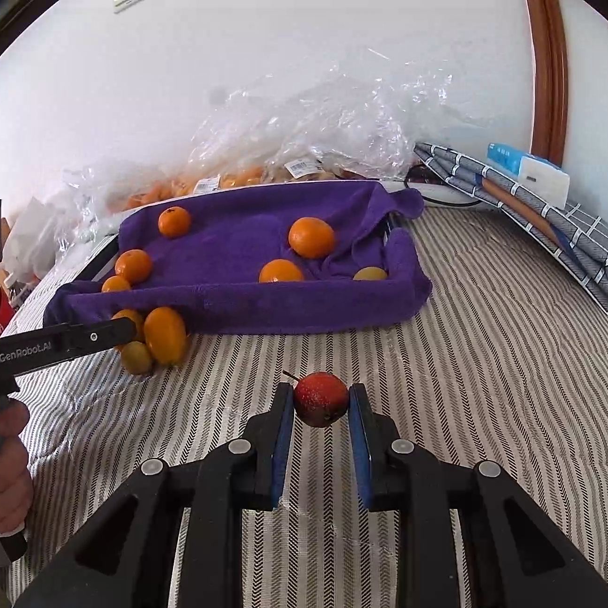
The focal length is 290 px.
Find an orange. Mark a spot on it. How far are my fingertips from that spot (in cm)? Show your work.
Where the fingertips would meet: at (322, 397), depth: about 12.9 cm
Orange: at (311, 237), depth: about 23.7 cm
Forward = object depth - fingertip depth = 23.7 - 12.9 = 10.8 cm
Right of the fingertips: about -0.9 cm
Down from the fingertips: about -10.4 cm
Total distance = sqrt(forward^2 + right^2 + down^2) = sqrt(10.8^2 + (-0.9)^2 + (-10.4)^2) = 15.0 cm
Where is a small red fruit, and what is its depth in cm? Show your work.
Position in the image: (321, 395)
Opposite edges: (305, 376), (335, 420)
Apparent size = sqrt((335 - 305)^2 + (420 - 376)^2) = 53 px
Real size: about 2.2 cm
Distance = focal length * real size / apparent size = 290 * 2.2 / 53 = 12.0 cm
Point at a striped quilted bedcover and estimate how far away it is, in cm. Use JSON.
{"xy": [508, 368], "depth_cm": 16.0}
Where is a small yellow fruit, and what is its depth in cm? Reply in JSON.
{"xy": [137, 362], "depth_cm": 17.1}
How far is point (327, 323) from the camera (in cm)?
18.8
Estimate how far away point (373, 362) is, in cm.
17.6
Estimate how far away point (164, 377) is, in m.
0.18
